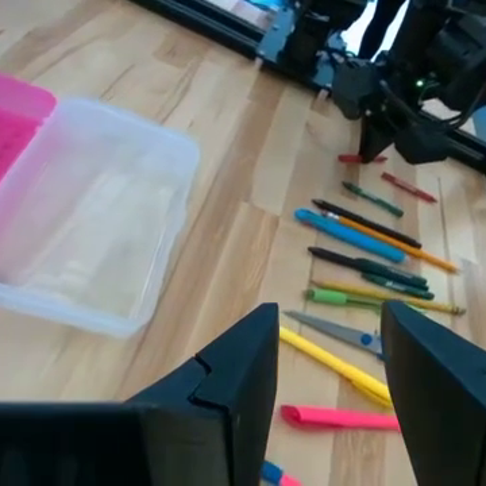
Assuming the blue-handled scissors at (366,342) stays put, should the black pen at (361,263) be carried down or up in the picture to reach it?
down
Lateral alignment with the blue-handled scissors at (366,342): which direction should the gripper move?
right
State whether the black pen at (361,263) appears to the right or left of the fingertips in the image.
right
